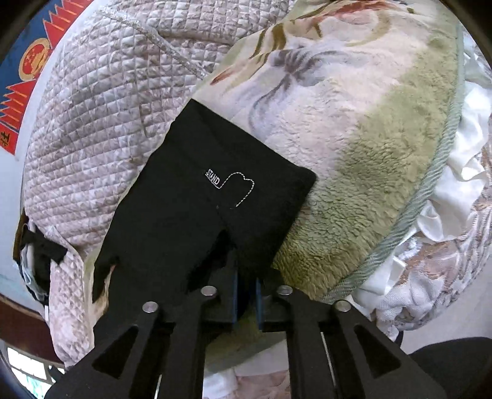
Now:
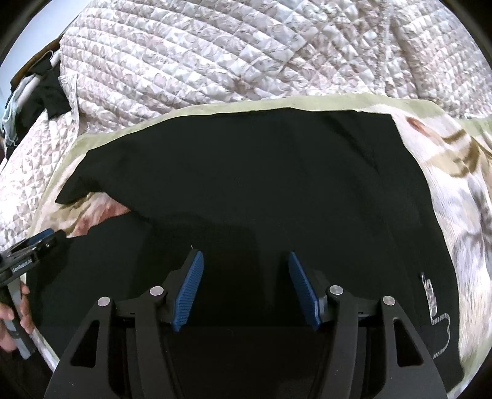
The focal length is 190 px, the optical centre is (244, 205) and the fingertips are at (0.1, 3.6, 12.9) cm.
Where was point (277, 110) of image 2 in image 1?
[149, 161]
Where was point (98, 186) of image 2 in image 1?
[107, 269]
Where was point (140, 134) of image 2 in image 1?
[110, 229]
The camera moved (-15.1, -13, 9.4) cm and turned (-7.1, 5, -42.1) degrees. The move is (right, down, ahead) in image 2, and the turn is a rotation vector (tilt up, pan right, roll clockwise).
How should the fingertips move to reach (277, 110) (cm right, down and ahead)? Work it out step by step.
Match in image 1: (149, 161)
Lens distortion: too large to triangulate
Estimated depth ≈ 24.1 cm
Right of the camera ≈ 4.7 cm
Down from the camera ≈ -13.5 cm
Offset = (right, down, depth) - fingertips = (4.7, -13.5, 24.1) - (0.1, 3.6, 12.9) = (4.6, -17.1, 11.2) cm
If I closed now, would that point be between the fingertips? no
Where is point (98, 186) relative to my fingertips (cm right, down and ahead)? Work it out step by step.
Match in image 1: (107, 269)
Lens distortion: too large to triangulate
Estimated depth ≈ 22.9 cm
Right of the camera ≈ -22.7 cm
Down from the camera ≈ -3.0 cm
Offset = (right, down, depth) - fingertips = (-22.7, -3.0, 22.9) - (0.1, 3.6, 12.9) = (-22.8, -6.6, 10.0) cm
If I closed now, would that point be between the fingertips? no
